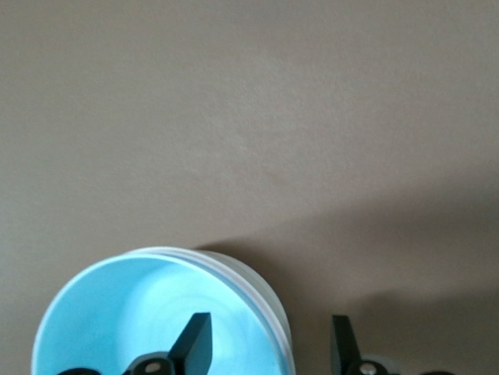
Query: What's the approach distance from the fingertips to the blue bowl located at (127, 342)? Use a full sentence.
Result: Measured along the approach axis, the fingertips are short of the blue bowl located at (127, 342) by 4.2 cm.
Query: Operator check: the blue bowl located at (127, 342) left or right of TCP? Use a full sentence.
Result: The blue bowl located at (127, 342) lies to the gripper's left.
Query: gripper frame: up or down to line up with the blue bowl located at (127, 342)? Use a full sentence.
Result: For pointing at the blue bowl located at (127, 342), the required vertical shift in the end effector's frame is down.
